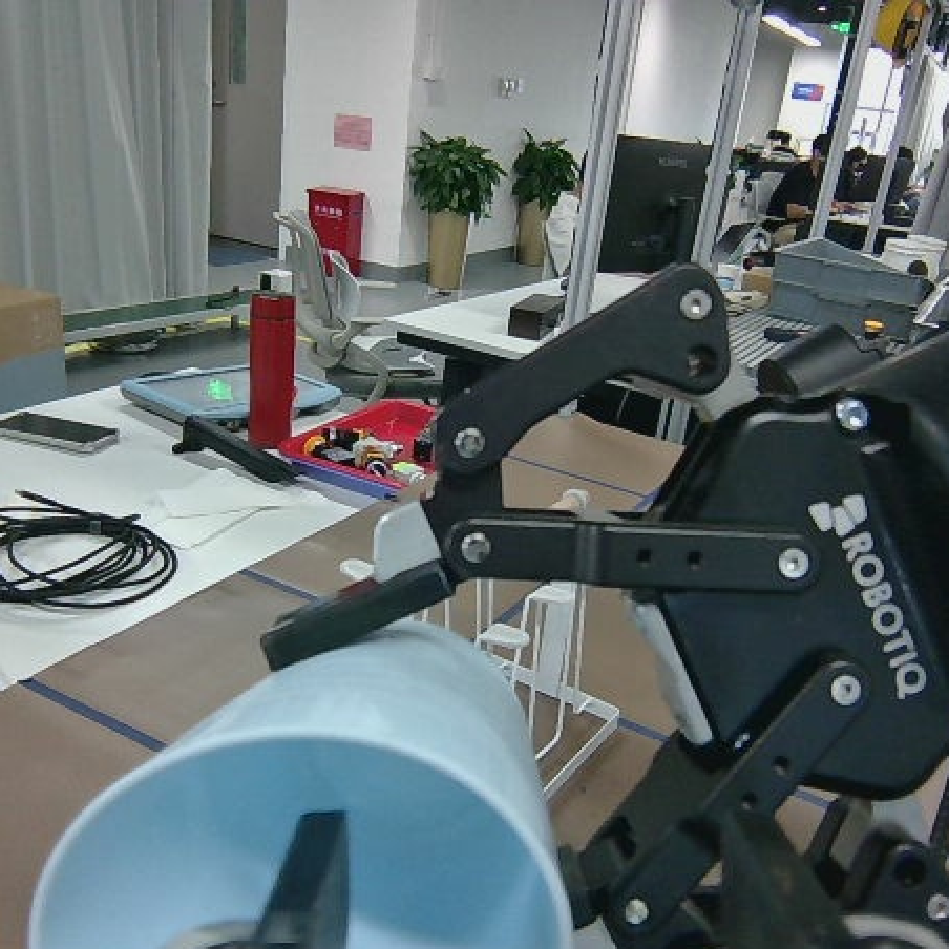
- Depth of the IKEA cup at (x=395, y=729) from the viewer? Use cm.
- Maybe 13.9 cm.
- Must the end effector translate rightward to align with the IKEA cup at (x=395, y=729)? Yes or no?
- No
